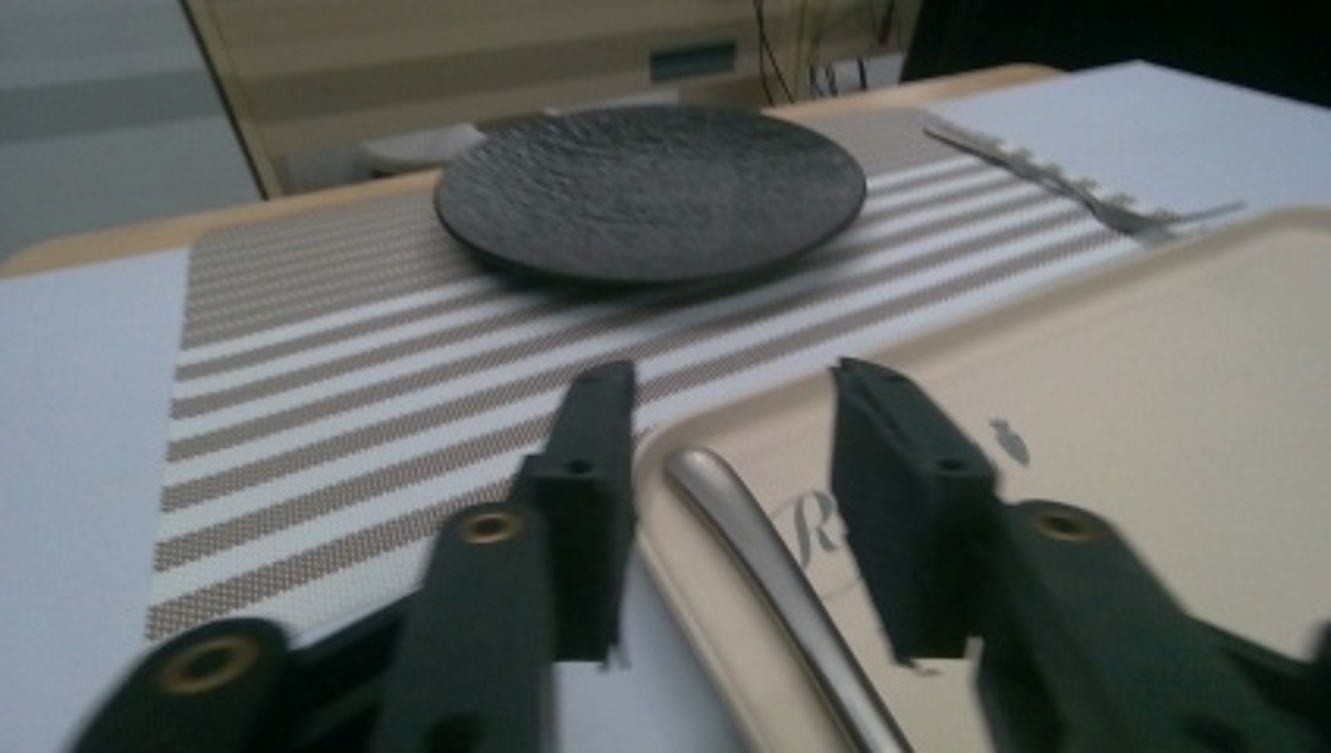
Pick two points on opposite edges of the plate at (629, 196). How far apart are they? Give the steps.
Physical size ≈ 19.6 cm
Edge pixels: (437, 196), (864, 196)
Size in pixels = 864 - 437 = 427 px
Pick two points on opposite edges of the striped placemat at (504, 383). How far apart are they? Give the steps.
Physical size ≈ 35.3 cm
Edge pixels: (166, 449), (1066, 274)
Size in pixels = √((1066 - 166)² + (449 - 274)²) = 917 px
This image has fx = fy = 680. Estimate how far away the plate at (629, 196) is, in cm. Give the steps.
Distance from the camera = focal length × physical size / size in pixels = 680 × 19.6 / 427 = 31.2 cm
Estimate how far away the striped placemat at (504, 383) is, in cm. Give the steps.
Distance from the camera = focal length × physical size / size in pixels = 680 × 35.3 / 917 = 26.2 cm
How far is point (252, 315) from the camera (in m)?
0.279
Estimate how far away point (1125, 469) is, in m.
0.204
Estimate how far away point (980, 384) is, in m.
0.235
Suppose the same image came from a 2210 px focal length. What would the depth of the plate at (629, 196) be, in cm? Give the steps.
Distance from the camera = focal length × physical size / size in pixels = 2210 × 19.6 / 427 = 101.4 cm
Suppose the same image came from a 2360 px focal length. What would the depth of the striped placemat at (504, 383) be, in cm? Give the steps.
Distance from the camera = focal length × physical size / size in pixels = 2360 × 35.3 / 917 = 90.8 cm
